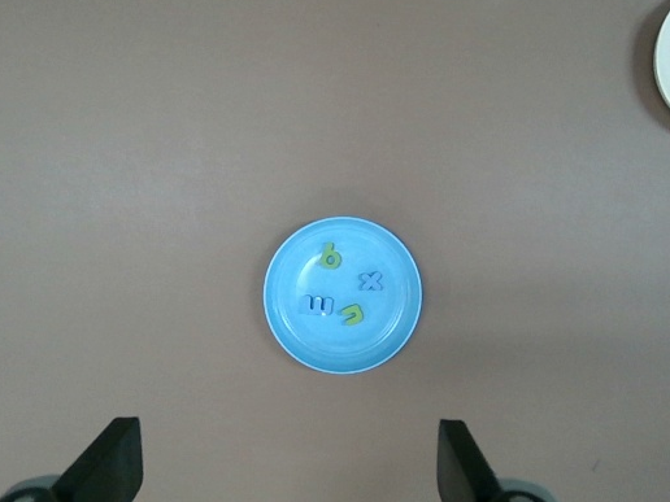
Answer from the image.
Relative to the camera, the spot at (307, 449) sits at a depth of 0.665 m.
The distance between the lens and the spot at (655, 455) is 0.688 m.
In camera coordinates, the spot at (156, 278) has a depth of 0.647 m.
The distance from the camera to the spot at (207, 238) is 0.648 m.
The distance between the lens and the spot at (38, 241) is 0.638 m.
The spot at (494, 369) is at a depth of 0.673 m.
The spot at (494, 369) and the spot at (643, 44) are 0.469 m apart.
